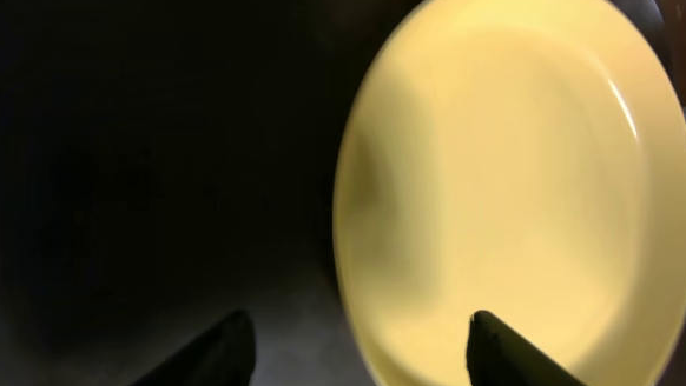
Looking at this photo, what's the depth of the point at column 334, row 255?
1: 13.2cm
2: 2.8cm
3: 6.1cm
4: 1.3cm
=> 1
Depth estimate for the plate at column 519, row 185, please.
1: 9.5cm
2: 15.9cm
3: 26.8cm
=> 2
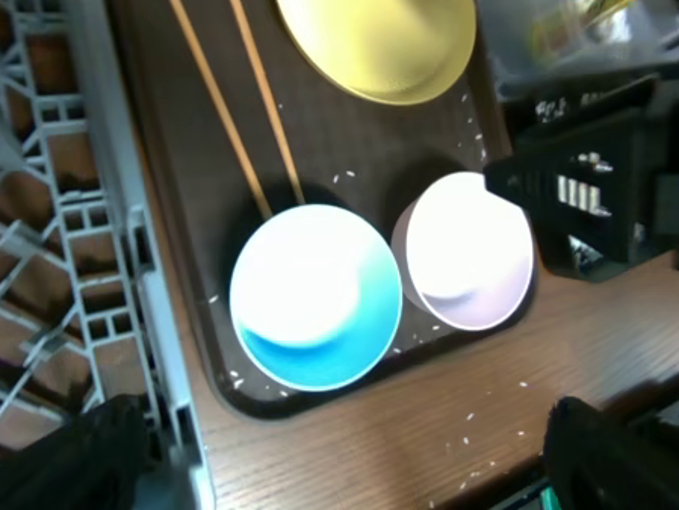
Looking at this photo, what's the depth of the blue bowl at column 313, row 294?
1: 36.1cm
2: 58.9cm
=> 1
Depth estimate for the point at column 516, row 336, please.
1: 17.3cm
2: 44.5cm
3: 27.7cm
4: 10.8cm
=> 2
